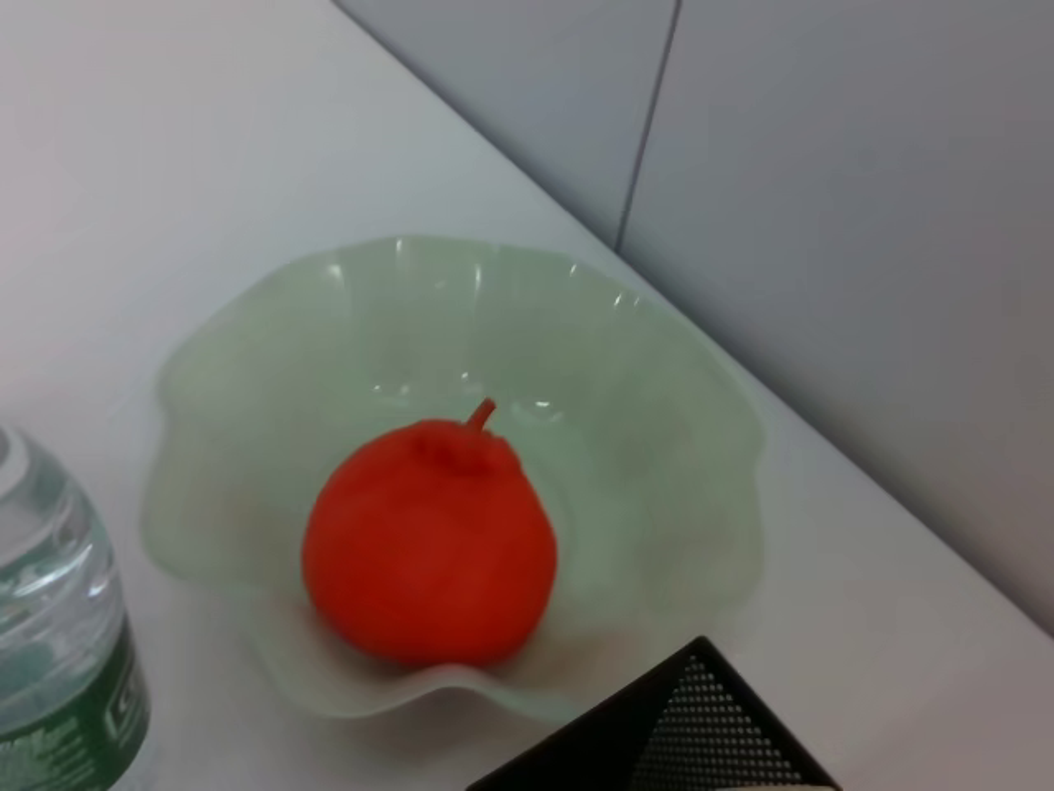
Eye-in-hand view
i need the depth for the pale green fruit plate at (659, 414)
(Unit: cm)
Maybe 39.3 cm.
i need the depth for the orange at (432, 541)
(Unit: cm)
Maybe 30.7 cm.
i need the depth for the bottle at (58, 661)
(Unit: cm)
Maybe 22.6 cm.
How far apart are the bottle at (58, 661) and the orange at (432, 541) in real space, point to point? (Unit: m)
Roughly 0.112 m in a straight line.
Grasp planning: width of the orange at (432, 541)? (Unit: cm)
Probably around 7.8 cm.
